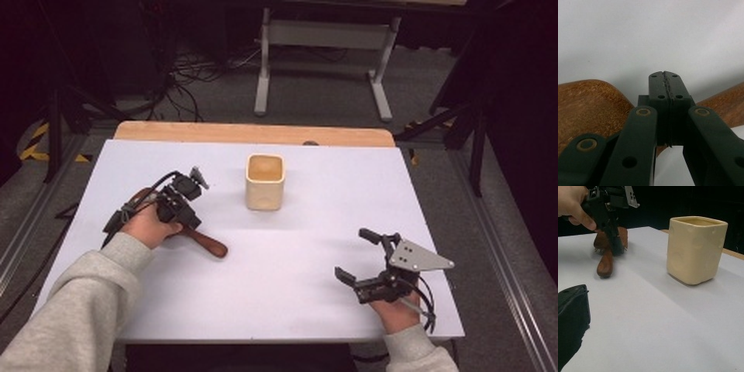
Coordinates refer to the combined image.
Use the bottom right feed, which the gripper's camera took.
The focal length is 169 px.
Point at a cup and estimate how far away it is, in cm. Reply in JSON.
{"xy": [695, 250], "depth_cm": 27.4}
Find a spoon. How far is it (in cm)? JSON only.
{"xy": [607, 263], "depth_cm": 33.4}
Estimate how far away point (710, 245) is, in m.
0.280
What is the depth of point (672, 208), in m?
1.350
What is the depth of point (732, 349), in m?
0.192
